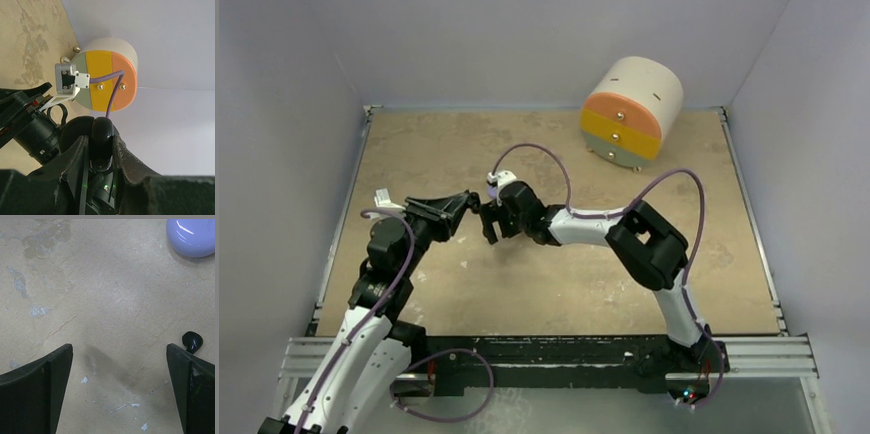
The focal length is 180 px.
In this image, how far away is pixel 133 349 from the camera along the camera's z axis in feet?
0.524

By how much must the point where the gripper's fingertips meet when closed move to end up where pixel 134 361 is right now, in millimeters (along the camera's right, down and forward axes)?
(14, 14, 11)

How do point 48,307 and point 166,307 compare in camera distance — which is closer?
point 166,307

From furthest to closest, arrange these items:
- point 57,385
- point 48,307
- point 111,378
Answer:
point 48,307
point 111,378
point 57,385

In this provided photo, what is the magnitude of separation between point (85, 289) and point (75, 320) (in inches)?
1.27

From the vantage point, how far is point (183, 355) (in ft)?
0.356

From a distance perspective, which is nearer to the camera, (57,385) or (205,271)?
(57,385)

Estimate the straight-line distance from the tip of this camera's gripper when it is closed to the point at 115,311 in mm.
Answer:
35

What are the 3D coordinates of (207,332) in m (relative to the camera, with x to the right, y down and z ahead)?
(0.083, 0.005, 0.140)

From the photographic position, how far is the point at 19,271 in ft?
0.647

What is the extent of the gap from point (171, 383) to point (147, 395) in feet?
0.081

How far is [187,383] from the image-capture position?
10.0 centimetres

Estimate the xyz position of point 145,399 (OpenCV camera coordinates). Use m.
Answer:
(0.035, 0.066, 0.157)

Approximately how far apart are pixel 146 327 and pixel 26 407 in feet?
0.359

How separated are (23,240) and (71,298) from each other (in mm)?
85

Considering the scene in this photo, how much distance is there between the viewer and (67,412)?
0.599ft

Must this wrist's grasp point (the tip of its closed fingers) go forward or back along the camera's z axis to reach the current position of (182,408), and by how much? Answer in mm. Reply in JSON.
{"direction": "back", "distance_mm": 40}

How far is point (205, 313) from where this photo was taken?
14.0cm

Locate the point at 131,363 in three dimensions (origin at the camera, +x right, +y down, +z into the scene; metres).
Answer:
(0.022, 0.034, 0.161)

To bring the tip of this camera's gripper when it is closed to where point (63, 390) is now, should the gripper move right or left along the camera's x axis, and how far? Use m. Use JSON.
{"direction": "left", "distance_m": 0.042}

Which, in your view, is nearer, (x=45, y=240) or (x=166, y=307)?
(x=166, y=307)

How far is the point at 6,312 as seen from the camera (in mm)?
204

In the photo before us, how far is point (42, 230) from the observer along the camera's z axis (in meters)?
0.187

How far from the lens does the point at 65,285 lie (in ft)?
0.591

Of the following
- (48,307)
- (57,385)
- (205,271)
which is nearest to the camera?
(57,385)

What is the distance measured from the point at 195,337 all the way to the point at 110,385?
89mm

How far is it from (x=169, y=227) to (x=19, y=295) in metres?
0.163
